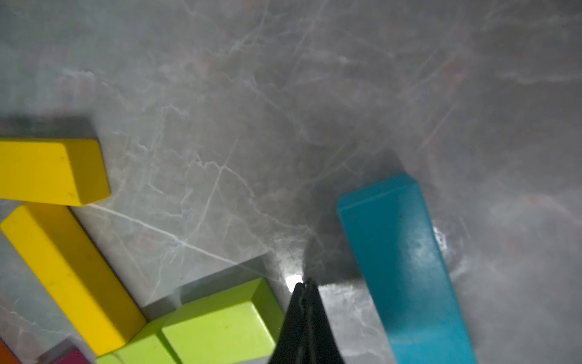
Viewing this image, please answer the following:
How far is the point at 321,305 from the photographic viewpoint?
0.078 m

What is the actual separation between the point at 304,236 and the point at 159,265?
0.291 feet

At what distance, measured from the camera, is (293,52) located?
80 millimetres

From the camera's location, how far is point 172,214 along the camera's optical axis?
0.108 meters

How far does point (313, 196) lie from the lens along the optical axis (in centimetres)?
9.1

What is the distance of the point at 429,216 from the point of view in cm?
7.0

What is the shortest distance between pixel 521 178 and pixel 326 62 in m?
0.082

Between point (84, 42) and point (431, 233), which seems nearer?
point (431, 233)

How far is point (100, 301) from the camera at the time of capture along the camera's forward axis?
11.6cm

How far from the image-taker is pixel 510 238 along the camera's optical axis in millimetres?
79

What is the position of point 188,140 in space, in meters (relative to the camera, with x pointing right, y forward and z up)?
(-0.052, 0.097, 0.017)

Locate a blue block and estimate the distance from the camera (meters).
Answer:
(403, 268), 0.075 meters

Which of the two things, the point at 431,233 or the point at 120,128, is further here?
the point at 120,128

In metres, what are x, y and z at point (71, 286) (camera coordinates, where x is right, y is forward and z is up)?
(-0.126, 0.113, -0.056)

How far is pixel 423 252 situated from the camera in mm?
72

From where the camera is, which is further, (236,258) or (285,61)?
(236,258)

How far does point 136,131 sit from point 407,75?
12.4 centimetres
